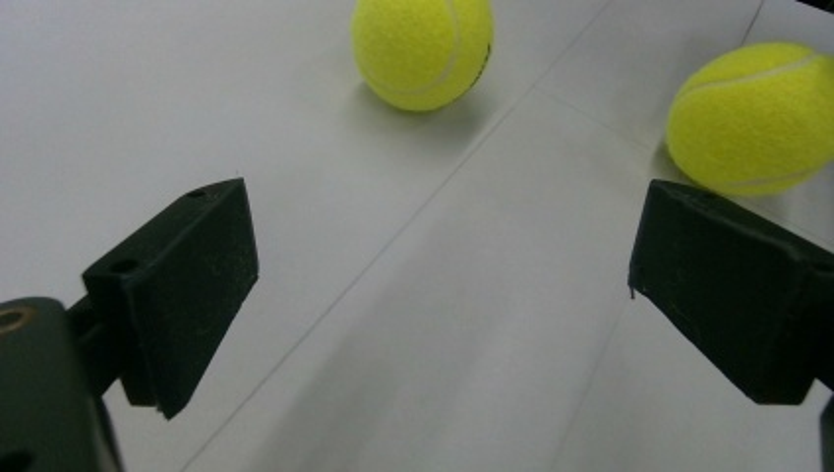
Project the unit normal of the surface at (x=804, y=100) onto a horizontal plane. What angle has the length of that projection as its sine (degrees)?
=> 32 deg
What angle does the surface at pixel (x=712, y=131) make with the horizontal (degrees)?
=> 79 deg
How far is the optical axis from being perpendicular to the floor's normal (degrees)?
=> 56 deg
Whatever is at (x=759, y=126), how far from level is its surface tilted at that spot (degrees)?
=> 64 deg
